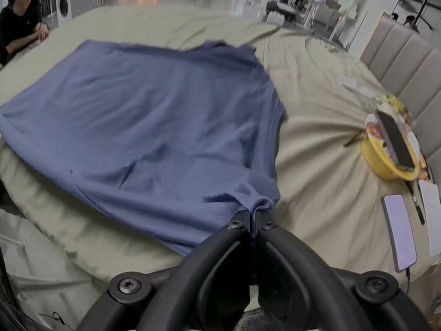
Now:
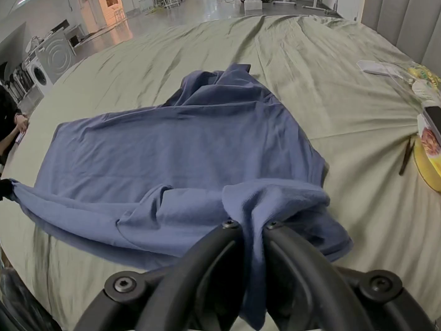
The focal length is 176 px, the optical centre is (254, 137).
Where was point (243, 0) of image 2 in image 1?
[268, 11]
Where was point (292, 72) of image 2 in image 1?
[284, 65]
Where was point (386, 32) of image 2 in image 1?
[375, 70]
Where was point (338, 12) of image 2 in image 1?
[348, 50]
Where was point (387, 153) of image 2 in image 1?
[336, 129]
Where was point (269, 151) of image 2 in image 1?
[250, 95]
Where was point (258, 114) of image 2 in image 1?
[250, 76]
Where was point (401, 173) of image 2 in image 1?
[345, 146]
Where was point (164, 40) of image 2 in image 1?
[195, 15]
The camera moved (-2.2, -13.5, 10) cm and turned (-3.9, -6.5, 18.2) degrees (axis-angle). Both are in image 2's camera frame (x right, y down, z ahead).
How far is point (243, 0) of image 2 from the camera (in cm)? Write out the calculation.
Match in image 1: (268, 11)
Lens distortion: too large to triangulate
Depth ~ 293.4 cm
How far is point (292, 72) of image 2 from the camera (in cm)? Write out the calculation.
Match in image 1: (284, 65)
Lens distortion: too large to triangulate
Depth ~ 39.5 cm
